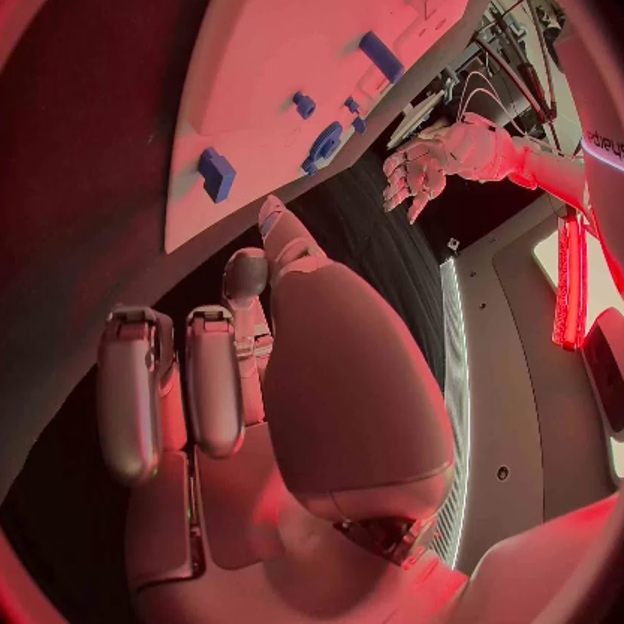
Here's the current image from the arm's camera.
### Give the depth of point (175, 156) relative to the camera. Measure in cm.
8.9 centimeters.

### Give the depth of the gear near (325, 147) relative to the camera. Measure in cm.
25.3 centimeters.

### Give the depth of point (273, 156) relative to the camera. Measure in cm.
19.0 centimeters.

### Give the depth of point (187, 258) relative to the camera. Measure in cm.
21.5 centimeters.

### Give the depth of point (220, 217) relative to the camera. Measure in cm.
20.2 centimeters.

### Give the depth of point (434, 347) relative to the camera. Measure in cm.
154.4 centimeters.

